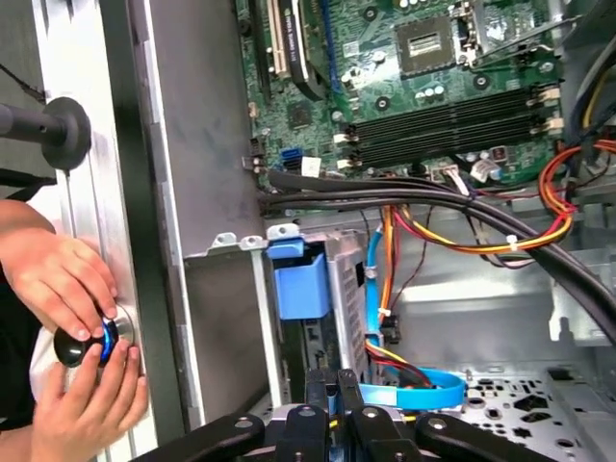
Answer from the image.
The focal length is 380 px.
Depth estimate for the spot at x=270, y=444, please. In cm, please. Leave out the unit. 10.3
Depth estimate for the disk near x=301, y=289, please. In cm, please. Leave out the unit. 18.9
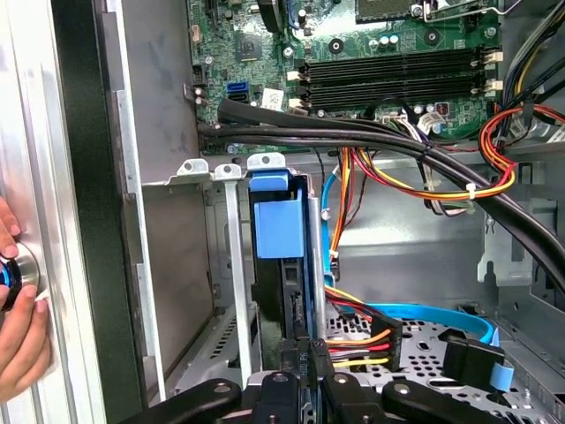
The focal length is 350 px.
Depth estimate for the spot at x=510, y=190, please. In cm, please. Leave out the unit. 26.6
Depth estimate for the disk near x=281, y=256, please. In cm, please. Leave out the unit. 16.0
